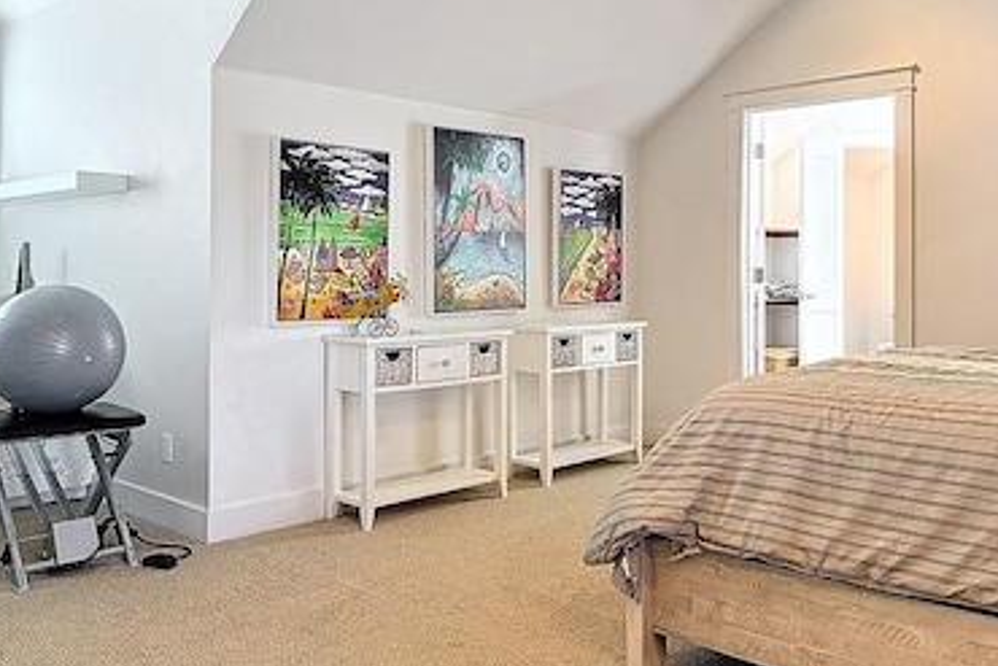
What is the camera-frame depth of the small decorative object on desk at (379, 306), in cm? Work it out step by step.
Edge pixels: (344, 294), (407, 294)
Real span parallel to the image plane ~ 29.3 cm
Span in pixels = 407 - 344 = 63 px
Focal length ~ 1000 px
Depth = focal length * real span / span in pixels = 1000 * 29.3 / 63 = 465.1 cm
